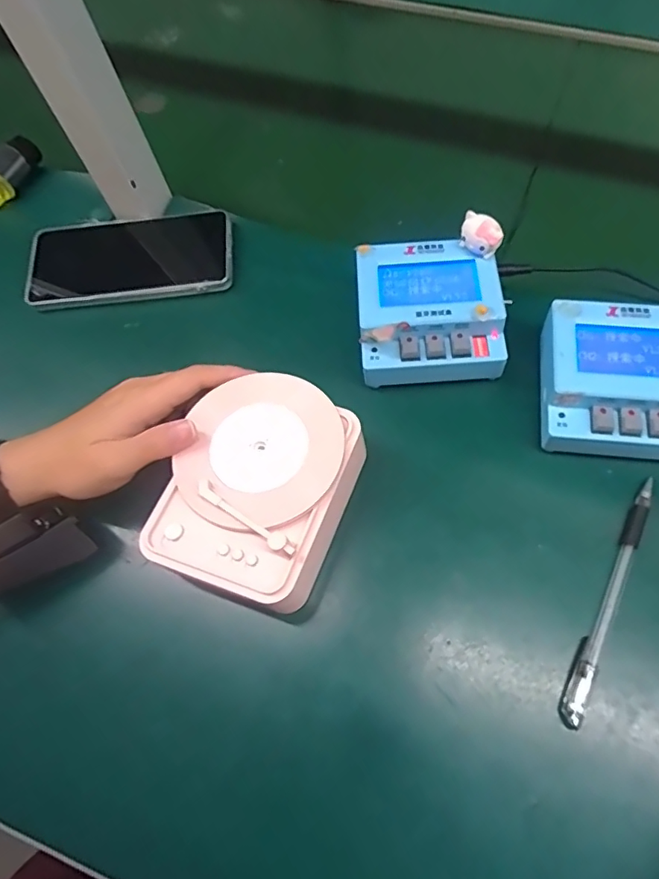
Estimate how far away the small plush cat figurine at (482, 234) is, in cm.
36.5
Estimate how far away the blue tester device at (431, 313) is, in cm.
37.4
